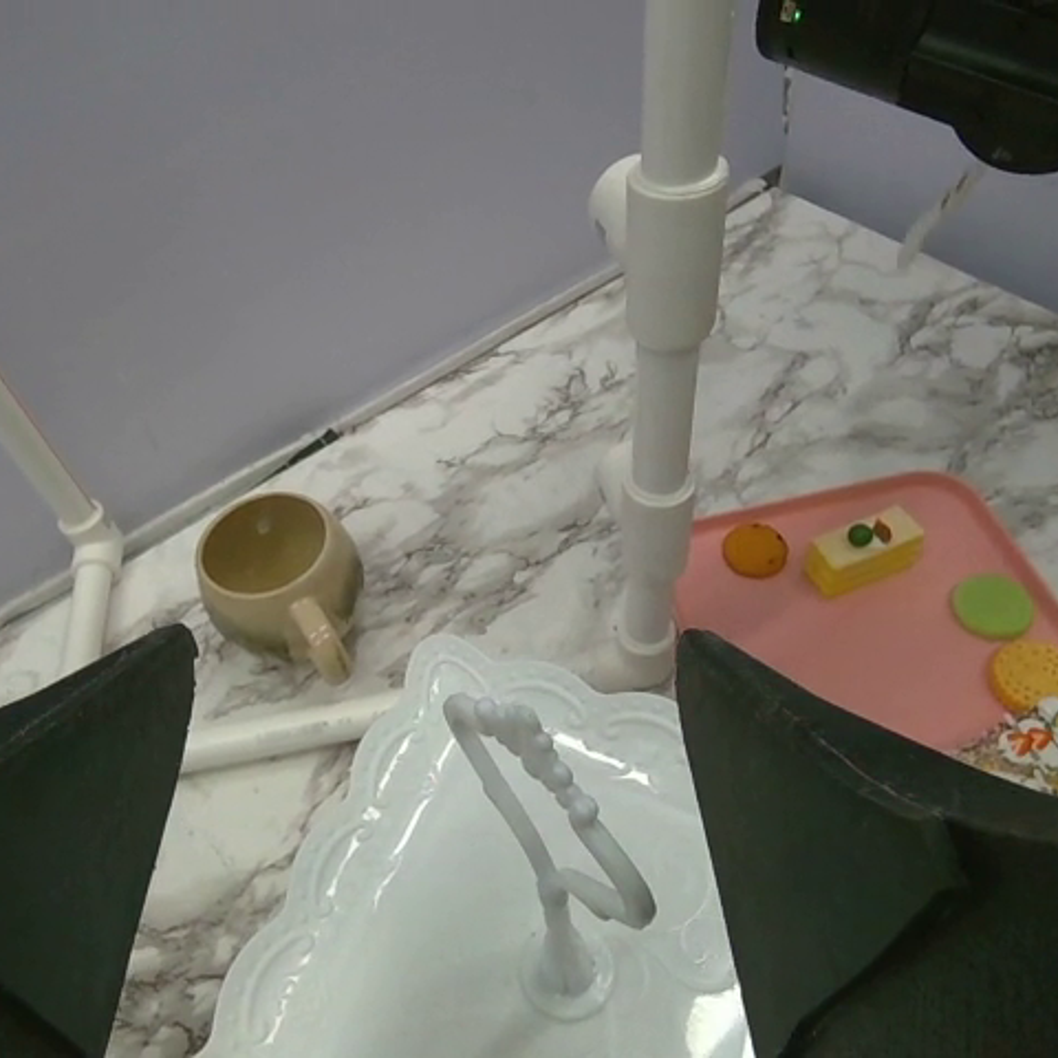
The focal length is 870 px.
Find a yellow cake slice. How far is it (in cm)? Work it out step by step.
Pixel: (854, 556)
Endpoints: (808, 573), (921, 530)
Apparent span = √((921 - 808)² + (573 - 530)²) = 121 px
True span ≈ 7.2 cm
Depth = focal length × true span / apparent span = 870 × 7.2 / 121 = 51.8 cm
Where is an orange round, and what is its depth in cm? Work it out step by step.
Pixel: (757, 552)
Endpoints: (724, 549), (787, 549)
Apparent span = 787 - 724 = 63 px
True span ≈ 4.1 cm
Depth = focal length × true span / apparent span = 870 × 4.1 / 63 = 56.6 cm
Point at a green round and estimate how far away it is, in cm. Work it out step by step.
Pixel: (990, 605)
Endpoints: (953, 606), (1032, 606)
Apparent span = 1032 - 953 = 79 px
True span ≈ 4.5 cm
Depth = focal length × true span / apparent span = 870 × 4.5 / 79 = 49.6 cm
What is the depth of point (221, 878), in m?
0.493
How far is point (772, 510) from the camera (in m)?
0.595
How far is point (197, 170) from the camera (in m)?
0.551
